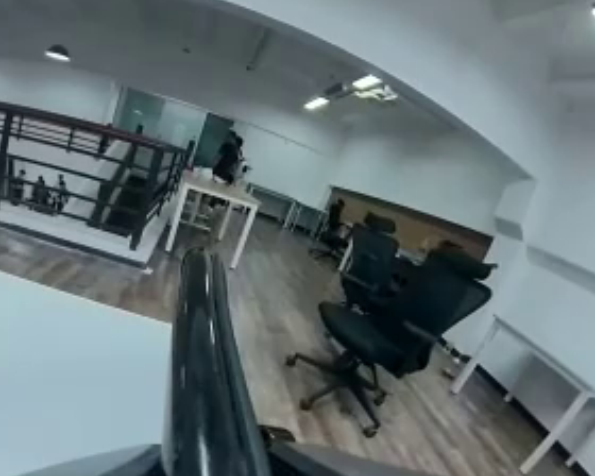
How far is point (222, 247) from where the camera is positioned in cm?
392.8

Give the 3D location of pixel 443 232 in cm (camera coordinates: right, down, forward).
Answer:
(203.4, -10.4, 452.6)

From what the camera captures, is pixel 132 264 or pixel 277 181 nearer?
pixel 132 264

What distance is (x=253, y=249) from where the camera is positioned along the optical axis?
4.495m

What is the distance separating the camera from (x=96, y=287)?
1803mm

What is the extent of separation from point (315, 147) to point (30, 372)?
240.64 inches

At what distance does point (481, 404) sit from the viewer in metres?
2.561

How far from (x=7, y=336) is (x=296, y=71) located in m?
6.224

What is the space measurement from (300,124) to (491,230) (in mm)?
3612

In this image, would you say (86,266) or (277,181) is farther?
(277,181)

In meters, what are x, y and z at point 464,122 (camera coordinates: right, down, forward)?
(1.541, -1.067, 2.896)

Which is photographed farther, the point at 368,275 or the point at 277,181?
the point at 277,181

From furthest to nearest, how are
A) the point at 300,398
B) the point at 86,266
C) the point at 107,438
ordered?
the point at 86,266 > the point at 300,398 > the point at 107,438

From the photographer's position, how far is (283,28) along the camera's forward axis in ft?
7.922

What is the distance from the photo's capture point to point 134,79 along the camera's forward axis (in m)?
4.802

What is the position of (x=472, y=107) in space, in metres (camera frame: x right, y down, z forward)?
(1.635, -1.210, 2.879)

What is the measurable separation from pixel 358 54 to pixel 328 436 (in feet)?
8.798

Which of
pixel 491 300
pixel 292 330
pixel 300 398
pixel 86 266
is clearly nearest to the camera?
pixel 300 398

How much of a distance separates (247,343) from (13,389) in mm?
1866

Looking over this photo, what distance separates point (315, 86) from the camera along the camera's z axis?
582.6 cm

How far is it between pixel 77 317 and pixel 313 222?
20.147ft

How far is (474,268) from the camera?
186.8 centimetres

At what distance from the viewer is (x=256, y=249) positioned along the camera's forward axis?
4.554m
